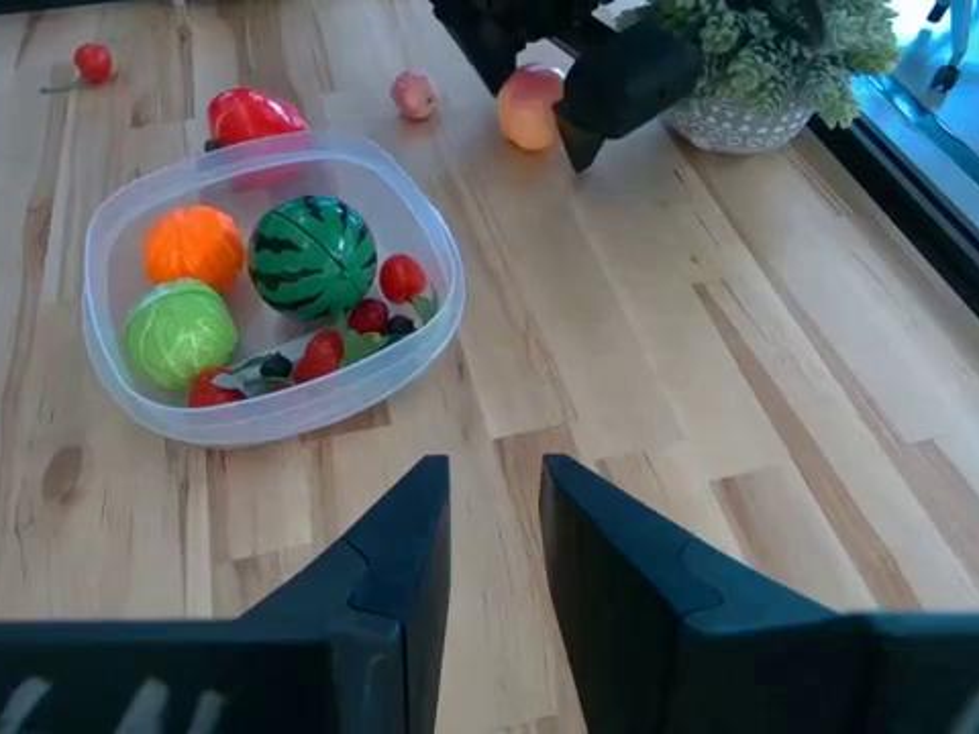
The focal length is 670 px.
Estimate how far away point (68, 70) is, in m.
0.50
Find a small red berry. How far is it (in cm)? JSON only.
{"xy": [368, 319], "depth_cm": 31.7}
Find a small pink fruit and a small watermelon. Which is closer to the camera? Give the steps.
Small pink fruit: at (535, 84), depth ≈ 41.2 cm
Small watermelon: at (313, 261), depth ≈ 30.1 cm
Compare the depths: 30.1 < 41.2
Closer to the camera: small watermelon
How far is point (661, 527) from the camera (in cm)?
7.8
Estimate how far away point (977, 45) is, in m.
2.54
